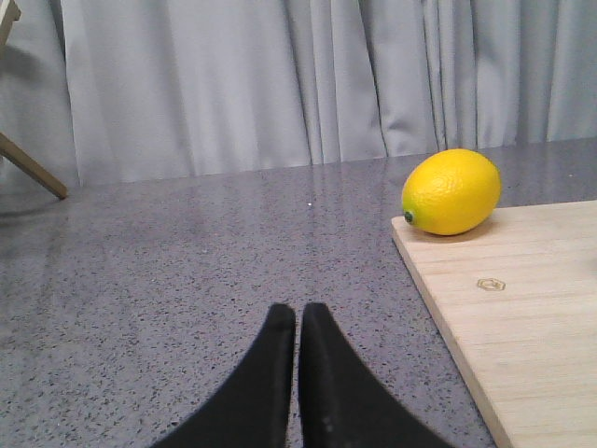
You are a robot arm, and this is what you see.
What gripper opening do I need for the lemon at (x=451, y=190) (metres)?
0.077 m.

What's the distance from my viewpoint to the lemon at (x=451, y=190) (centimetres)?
35.0 cm.

